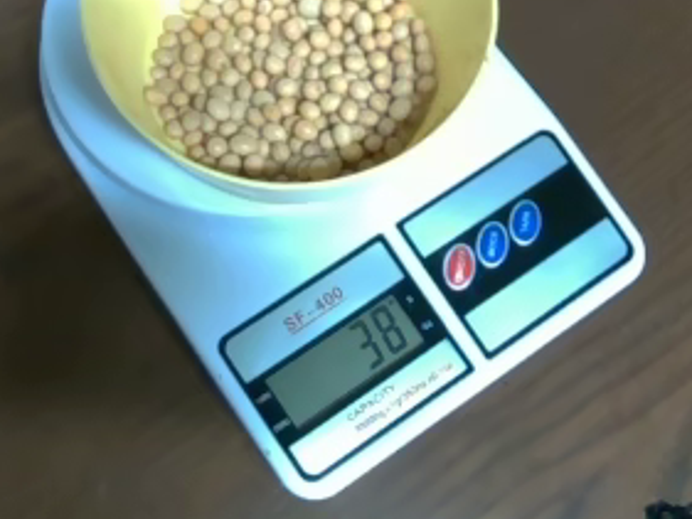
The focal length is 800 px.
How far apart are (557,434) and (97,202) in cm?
18.6

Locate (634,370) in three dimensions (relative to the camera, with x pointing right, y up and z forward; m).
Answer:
(0.103, -0.040, 0.293)

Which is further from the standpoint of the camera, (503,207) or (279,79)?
(503,207)

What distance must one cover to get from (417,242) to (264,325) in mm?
60

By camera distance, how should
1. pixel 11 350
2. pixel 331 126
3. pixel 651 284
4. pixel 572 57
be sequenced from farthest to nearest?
pixel 572 57 → pixel 651 284 → pixel 11 350 → pixel 331 126

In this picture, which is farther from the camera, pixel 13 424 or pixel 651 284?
pixel 651 284

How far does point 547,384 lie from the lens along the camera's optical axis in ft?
0.945

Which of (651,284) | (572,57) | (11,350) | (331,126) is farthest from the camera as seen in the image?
(572,57)

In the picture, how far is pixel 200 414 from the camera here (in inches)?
10.79

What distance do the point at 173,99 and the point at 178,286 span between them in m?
0.061

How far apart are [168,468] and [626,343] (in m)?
0.169

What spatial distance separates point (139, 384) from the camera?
275 millimetres

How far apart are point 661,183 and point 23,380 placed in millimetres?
249

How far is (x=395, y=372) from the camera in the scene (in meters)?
0.267

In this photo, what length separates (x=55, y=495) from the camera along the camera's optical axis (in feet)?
0.858

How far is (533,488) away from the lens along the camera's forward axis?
0.277 metres

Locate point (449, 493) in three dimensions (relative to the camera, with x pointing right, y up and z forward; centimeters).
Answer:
(3.5, -8.0, 27.3)

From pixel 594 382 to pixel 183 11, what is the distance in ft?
0.635

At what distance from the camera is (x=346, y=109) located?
255 millimetres

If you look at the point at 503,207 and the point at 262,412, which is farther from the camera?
the point at 503,207

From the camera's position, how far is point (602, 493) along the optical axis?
278 millimetres

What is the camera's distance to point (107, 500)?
26.3 cm

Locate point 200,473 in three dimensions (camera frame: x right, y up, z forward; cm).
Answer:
(-5.0, -7.3, 26.8)
